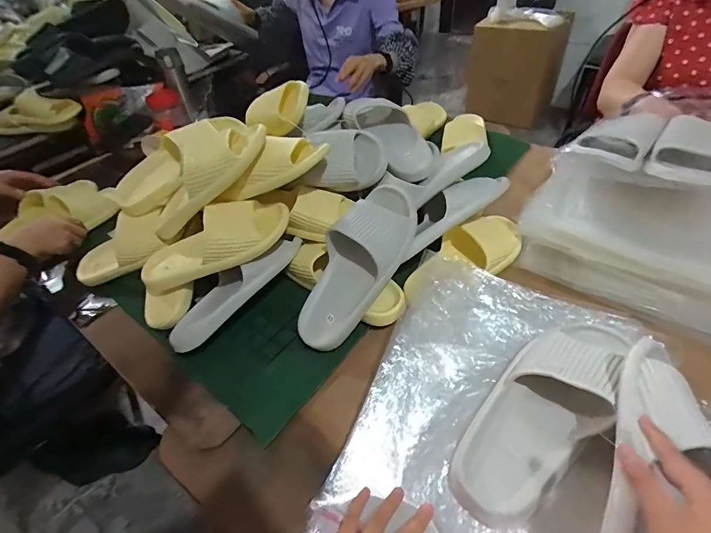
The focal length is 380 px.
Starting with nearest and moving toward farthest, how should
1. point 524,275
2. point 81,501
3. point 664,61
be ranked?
1. point 524,275
2. point 664,61
3. point 81,501

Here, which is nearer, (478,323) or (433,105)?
(478,323)

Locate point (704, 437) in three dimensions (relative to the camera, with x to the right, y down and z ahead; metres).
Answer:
(0.296, 0.145, 0.321)

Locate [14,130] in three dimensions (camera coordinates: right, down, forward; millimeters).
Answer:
(-887, -354, 984)

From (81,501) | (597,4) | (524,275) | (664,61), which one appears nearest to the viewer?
(524,275)

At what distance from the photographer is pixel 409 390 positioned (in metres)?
0.478

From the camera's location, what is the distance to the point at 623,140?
60.4cm

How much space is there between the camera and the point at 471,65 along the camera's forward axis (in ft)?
6.418

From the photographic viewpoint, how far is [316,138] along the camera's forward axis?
0.626 metres

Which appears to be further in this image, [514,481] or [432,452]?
[432,452]

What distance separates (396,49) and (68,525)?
1.546 meters

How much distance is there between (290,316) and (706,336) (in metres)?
0.562

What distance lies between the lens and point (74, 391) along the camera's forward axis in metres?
0.820

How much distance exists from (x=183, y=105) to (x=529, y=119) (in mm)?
1775

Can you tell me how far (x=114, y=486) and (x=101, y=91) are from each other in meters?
1.056

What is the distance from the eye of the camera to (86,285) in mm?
697

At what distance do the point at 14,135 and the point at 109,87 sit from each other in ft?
0.889

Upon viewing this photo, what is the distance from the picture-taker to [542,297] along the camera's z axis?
54.8 centimetres

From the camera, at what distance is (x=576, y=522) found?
14.20 inches

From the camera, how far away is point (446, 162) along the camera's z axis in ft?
2.117

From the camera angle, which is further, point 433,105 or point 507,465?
point 433,105

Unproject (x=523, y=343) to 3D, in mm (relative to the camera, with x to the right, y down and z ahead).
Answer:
(227, 103, 511)

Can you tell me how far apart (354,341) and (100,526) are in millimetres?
962
